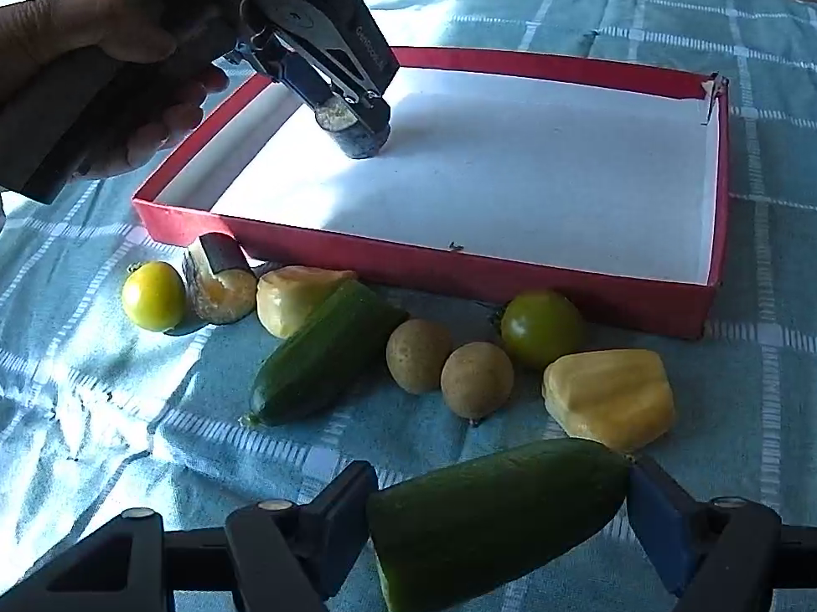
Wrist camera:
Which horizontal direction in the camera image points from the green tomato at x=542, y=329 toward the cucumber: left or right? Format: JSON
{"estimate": "left"}

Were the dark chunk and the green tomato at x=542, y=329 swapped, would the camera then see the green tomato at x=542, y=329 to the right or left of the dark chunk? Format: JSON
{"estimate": "left"}

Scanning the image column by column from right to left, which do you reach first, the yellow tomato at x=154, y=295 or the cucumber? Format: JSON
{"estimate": "the cucumber"}

